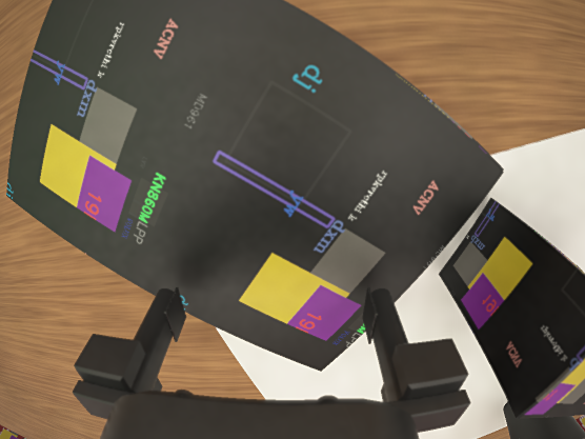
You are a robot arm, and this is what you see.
### What depth does the camera see the box near <537, 318> at?
Options: 7.7 cm | 4.2 cm
7.7 cm

### How far from the box near <537, 318> is the book near <236, 155>?
Options: 6.0 cm | 8.5 cm | 11.9 cm | 4.3 cm
11.9 cm

### what is distance of the point at <121, 106> to the camera
Options: 43.3 cm | 4.7 cm | 9.8 cm | 20.6 cm
9.8 cm

### What distance is the point at <145, 214> from the camera at?
Options: 11.7 cm | 7.1 cm
11.7 cm

### How far would I have to move to get from the point at <121, 106> to the point at <495, 177> in a straight line?
Options: 30.1 cm | 14.8 cm | 61.1 cm
14.8 cm

### The point at <425, 121> closer than the point at <65, 360>?
Options: Yes | No
Yes

### Please report the distance between the lens and the book near <236, 155>.
Options: 6.0 cm | 18.8 cm | 33.1 cm | 10.6 cm
10.6 cm

